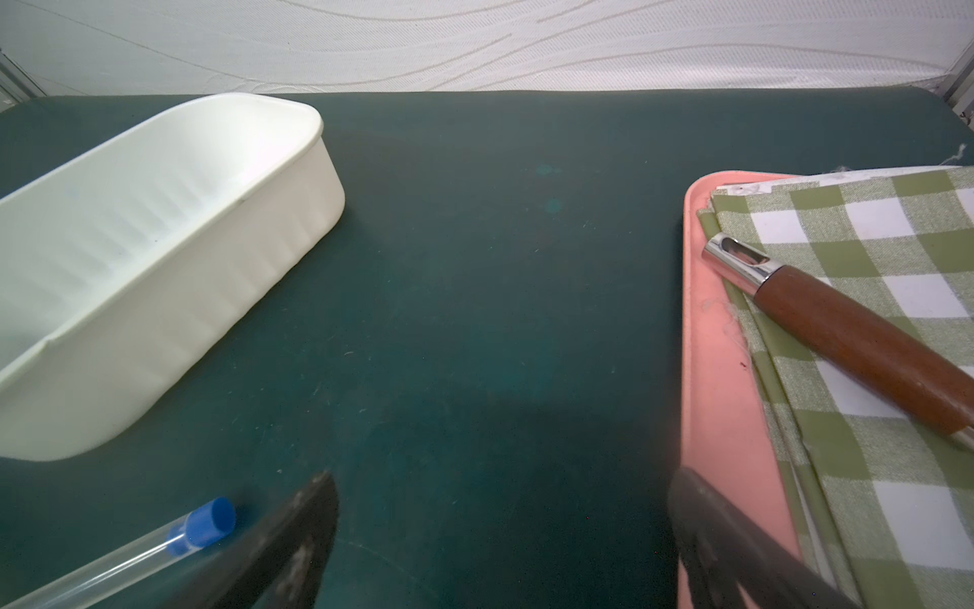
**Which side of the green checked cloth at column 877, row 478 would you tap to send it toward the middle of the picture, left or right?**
Right

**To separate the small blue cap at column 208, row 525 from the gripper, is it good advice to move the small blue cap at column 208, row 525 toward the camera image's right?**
No

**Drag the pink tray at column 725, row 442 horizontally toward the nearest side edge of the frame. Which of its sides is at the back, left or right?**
Left

